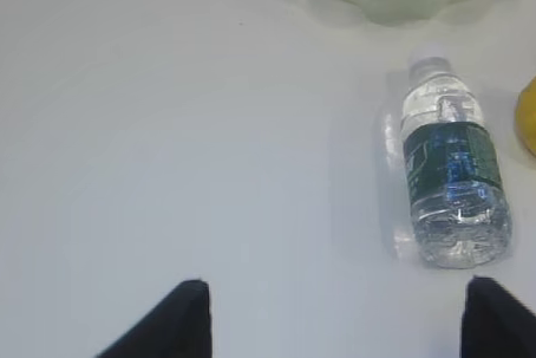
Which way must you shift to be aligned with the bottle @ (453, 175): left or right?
right
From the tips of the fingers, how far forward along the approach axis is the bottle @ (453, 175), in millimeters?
232
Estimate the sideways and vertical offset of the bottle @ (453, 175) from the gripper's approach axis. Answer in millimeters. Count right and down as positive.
(76, 60)
